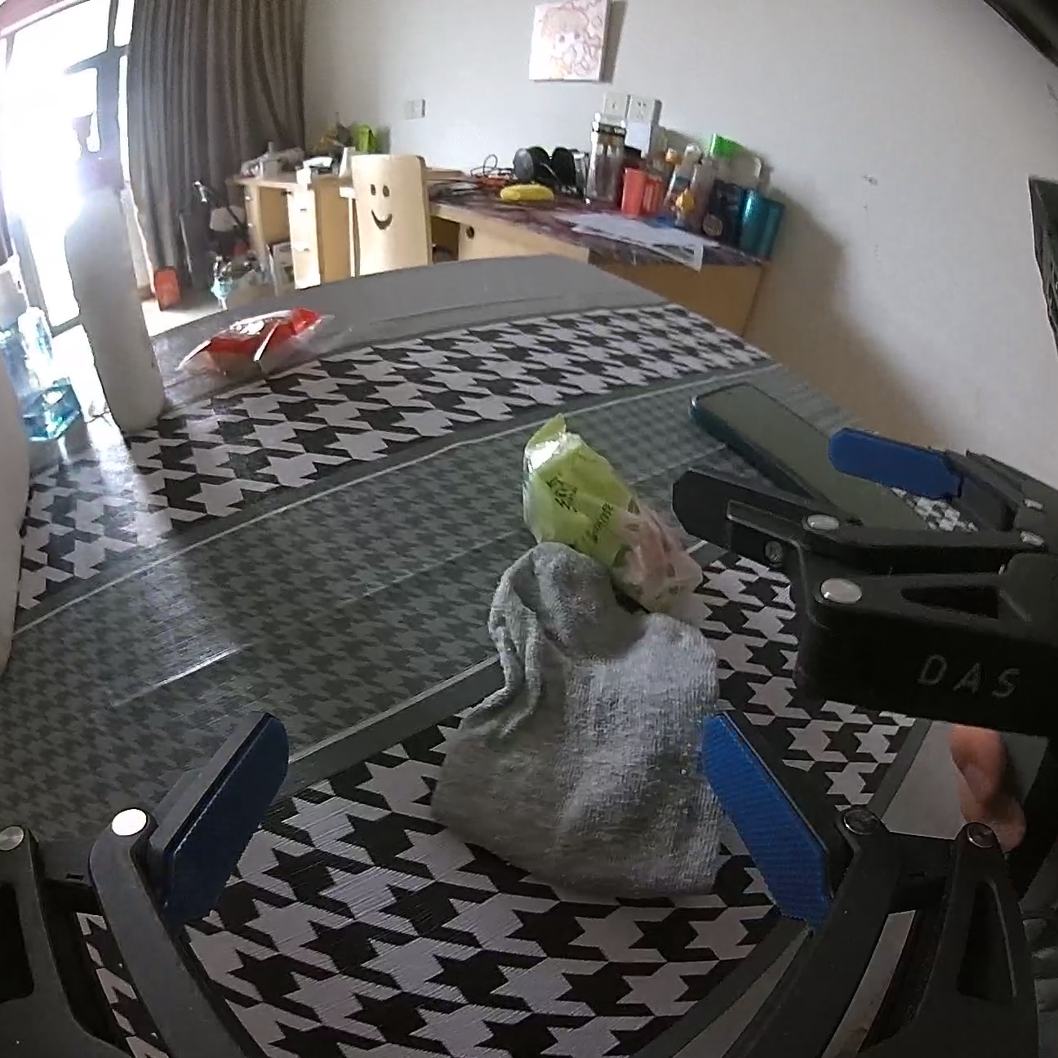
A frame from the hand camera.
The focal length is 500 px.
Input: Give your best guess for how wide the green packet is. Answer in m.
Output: Approx. 0.051 m.
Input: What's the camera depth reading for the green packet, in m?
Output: Approx. 0.169 m.
